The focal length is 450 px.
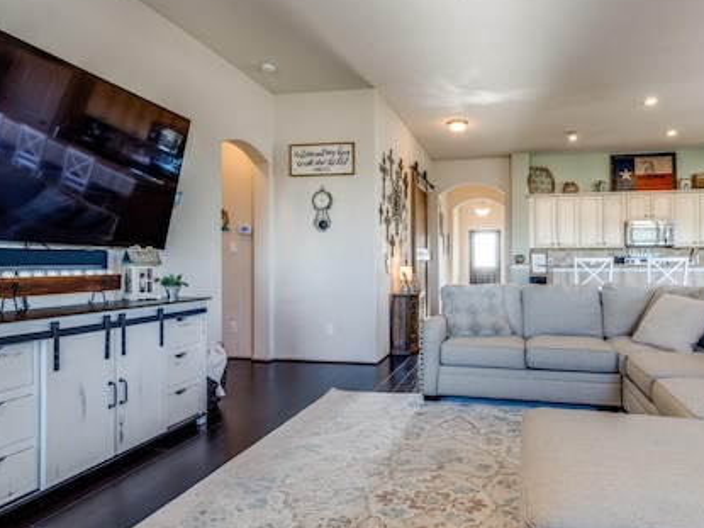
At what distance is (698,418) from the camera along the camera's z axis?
5.31ft

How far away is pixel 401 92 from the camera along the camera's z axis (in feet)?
15.5

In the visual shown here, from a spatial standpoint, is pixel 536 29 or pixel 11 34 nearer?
pixel 11 34

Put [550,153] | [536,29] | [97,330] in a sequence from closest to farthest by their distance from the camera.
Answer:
1. [97,330]
2. [536,29]
3. [550,153]

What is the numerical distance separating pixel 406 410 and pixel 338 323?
70.2 inches

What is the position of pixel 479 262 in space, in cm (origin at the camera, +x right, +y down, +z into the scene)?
(376, -4, 1269)

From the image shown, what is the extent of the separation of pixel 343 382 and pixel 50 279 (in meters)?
2.25

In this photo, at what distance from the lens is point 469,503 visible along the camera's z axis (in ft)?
6.30

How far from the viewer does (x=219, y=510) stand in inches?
80.8

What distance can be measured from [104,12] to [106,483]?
2761 millimetres

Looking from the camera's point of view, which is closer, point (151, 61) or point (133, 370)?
point (133, 370)

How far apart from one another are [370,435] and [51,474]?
1.53 meters

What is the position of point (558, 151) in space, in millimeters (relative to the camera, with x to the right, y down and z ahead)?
(3523, -1894, 7185)

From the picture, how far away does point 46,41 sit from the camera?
282 cm

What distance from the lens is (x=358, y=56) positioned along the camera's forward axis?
13.0 ft

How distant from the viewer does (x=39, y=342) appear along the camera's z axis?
2.23 metres

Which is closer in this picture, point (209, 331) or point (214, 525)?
point (214, 525)

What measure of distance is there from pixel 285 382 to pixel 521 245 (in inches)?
193

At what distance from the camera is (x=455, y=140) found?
6.56 m

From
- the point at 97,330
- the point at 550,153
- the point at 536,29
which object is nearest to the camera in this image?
the point at 97,330

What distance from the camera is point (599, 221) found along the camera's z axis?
6908mm

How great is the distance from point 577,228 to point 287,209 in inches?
190

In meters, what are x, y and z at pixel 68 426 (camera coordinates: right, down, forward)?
(-1.26, 0.75, 2.33)
